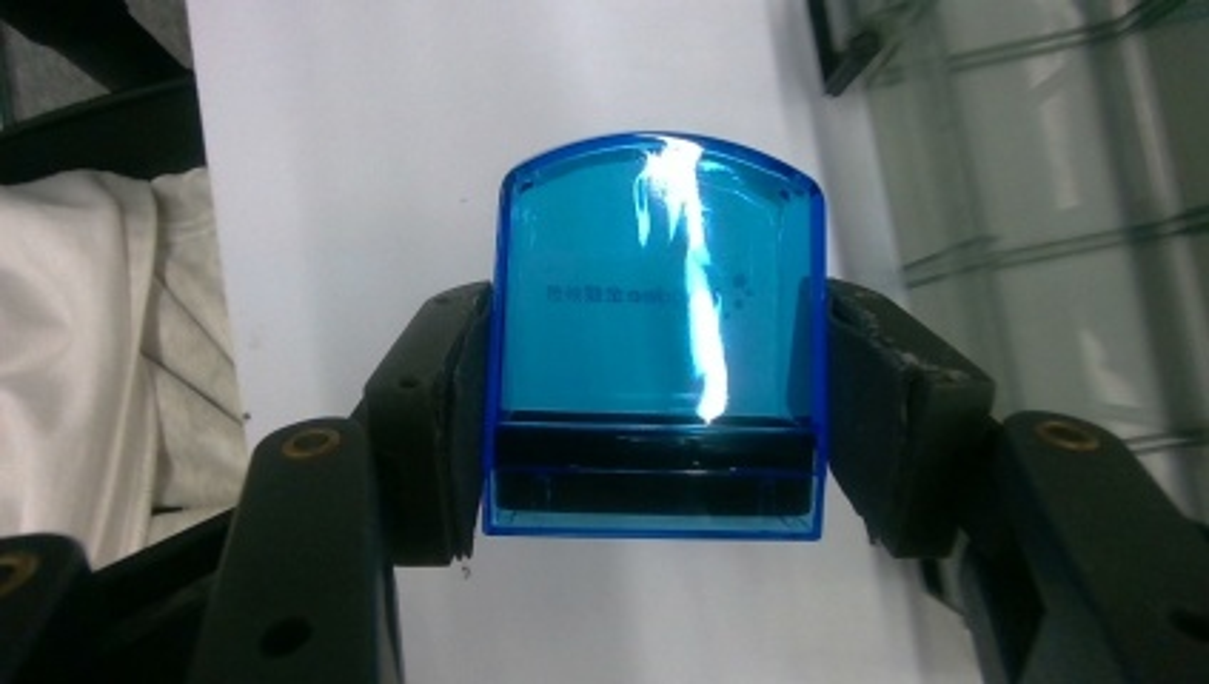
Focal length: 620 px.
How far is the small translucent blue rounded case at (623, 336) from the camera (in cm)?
9.0
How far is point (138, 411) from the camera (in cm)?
26.1
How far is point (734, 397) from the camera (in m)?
0.088
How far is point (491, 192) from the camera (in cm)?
15.8
